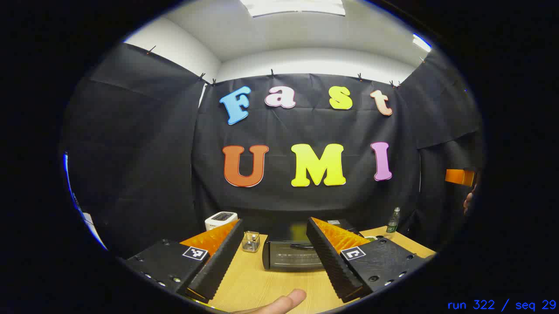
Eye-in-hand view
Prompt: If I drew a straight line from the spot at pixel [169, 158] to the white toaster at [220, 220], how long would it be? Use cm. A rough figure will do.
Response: 49

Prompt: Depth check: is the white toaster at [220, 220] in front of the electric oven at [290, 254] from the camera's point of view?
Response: no

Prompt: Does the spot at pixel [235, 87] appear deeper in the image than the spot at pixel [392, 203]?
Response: yes

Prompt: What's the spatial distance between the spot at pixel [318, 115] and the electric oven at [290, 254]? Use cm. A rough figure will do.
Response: 85

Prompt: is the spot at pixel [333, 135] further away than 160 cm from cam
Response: no

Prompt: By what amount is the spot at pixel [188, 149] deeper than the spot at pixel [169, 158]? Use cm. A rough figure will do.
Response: 15

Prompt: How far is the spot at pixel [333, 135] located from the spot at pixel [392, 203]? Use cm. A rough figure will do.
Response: 67

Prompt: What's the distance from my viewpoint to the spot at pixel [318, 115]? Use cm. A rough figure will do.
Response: 83

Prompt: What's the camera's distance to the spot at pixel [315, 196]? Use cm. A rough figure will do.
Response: 73

